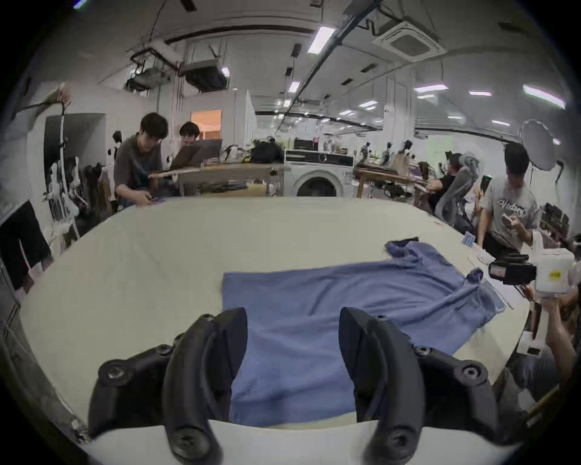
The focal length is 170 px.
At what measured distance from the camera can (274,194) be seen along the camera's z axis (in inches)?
57.44

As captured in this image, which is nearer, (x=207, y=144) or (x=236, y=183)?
(x=207, y=144)

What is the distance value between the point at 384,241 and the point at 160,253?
719 millimetres

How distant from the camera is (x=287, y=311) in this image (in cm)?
28.2

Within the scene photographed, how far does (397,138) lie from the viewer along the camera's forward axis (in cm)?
500.8

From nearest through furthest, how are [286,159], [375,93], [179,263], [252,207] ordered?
[179,263] < [252,207] < [286,159] < [375,93]

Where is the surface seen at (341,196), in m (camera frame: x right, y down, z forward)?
(0.445, -0.323, 1.440)

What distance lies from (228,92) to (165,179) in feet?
17.733

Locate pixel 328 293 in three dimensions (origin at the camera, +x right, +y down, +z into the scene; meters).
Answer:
(0.075, 0.120, 0.323)

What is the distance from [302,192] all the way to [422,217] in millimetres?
919

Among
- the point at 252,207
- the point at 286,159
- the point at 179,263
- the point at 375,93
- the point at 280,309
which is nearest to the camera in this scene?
the point at 280,309

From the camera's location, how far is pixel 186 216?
0.650 metres

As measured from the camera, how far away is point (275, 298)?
1.006 ft

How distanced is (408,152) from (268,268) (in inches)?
181.49

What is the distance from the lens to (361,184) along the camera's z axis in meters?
1.454

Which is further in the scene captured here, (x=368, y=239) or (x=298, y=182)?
(x=298, y=182)

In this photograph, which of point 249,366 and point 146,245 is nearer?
point 249,366

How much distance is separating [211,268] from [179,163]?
3.573 ft

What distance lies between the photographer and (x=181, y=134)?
1.302m

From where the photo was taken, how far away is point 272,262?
41.8cm

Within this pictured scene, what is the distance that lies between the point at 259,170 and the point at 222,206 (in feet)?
1.549

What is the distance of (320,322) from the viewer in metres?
0.261

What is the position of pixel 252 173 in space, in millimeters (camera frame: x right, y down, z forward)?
(-276, -436, 1191)
